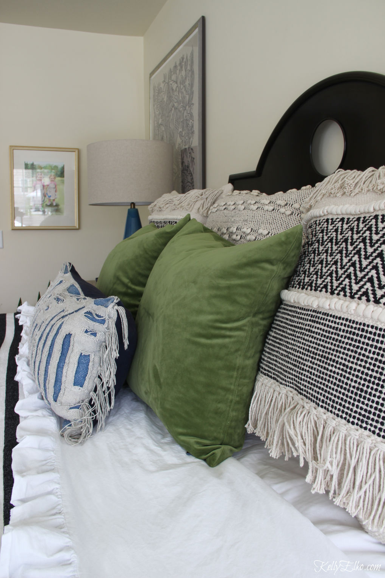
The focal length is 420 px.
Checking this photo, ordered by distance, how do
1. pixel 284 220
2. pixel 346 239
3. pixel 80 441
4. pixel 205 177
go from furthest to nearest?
1. pixel 205 177
2. pixel 284 220
3. pixel 80 441
4. pixel 346 239

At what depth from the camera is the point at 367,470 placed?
1.62 ft

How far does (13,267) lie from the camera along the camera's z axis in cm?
300

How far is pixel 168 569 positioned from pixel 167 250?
2.10ft

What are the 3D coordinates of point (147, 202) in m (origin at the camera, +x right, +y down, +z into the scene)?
(-0.25, -0.47, 2.34)

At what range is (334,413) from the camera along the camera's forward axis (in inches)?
21.6

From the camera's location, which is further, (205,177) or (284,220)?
(205,177)

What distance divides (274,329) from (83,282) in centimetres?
59

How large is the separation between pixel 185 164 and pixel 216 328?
1.76m

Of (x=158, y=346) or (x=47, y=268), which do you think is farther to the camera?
(x=47, y=268)

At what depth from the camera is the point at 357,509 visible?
51 centimetres

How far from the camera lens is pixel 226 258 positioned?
70cm

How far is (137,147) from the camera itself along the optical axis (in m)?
2.16

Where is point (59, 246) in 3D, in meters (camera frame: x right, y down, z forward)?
(-0.96, -0.31, 3.07)

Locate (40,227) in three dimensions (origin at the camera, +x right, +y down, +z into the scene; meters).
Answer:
(-1.08, -0.43, 3.00)

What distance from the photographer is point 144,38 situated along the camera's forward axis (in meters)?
3.03

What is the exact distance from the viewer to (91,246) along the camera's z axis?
3127mm

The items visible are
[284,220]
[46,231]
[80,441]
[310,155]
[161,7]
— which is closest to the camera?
[80,441]

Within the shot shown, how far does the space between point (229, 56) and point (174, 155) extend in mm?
772

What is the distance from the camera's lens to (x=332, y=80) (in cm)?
108

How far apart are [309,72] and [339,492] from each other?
3.85ft

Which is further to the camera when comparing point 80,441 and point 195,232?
point 195,232

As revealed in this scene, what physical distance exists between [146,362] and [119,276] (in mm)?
386
